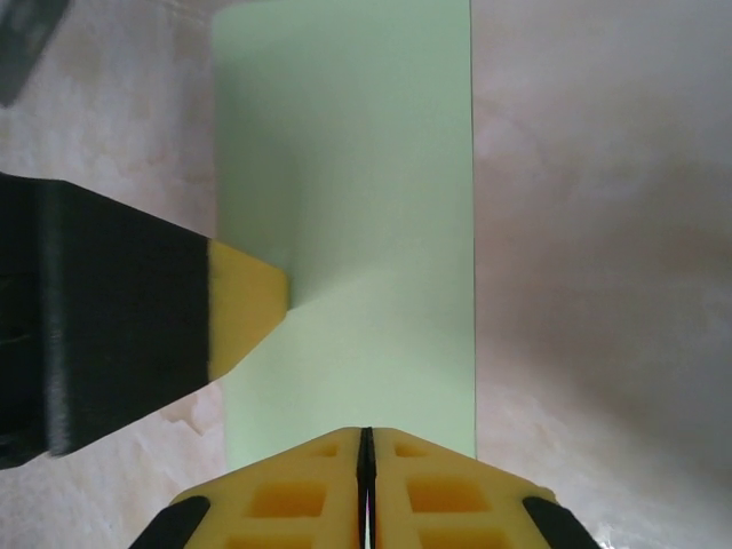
point (520, 299) depth value (cm):
11
depth to point (533, 309) (cm):
11
camera-to-point (621, 501) distance (cm):
10
Euclidean distance point (222, 263) to point (533, 309) (cm):
8
estimated depth of point (418, 410) (cm):
13
